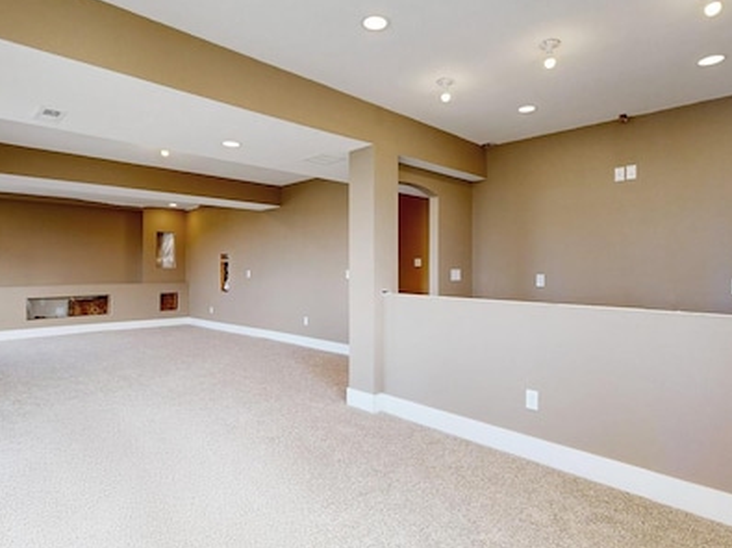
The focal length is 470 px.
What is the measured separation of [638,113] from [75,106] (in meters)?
4.50

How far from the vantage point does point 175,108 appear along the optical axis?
320 centimetres

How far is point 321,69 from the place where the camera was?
3.35 m

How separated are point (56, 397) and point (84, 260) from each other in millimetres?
5709

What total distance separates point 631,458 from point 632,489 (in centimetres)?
17

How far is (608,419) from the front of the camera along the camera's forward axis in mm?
2880

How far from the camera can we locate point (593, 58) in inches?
122

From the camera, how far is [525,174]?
4.99 m

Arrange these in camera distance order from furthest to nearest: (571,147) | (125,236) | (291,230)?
(125,236), (291,230), (571,147)

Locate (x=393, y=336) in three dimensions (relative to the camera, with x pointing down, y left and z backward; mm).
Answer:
(549, -249, -4180)

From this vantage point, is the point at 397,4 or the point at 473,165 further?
the point at 473,165

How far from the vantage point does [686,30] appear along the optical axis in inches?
107

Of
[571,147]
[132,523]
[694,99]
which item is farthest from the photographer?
[571,147]

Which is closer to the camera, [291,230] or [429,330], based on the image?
[429,330]

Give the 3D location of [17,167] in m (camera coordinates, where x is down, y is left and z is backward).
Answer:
(-1.24, 4.06, -5.48)

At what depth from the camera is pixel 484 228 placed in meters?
5.38

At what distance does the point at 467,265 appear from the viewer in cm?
544

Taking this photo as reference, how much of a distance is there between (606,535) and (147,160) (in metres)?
6.25

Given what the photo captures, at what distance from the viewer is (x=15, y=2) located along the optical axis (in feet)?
7.51

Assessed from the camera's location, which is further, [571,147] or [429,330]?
[571,147]

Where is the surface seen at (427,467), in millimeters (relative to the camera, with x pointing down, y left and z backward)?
(1260, -400, -3079)

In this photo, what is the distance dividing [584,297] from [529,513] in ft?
8.73

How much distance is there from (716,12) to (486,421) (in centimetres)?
286
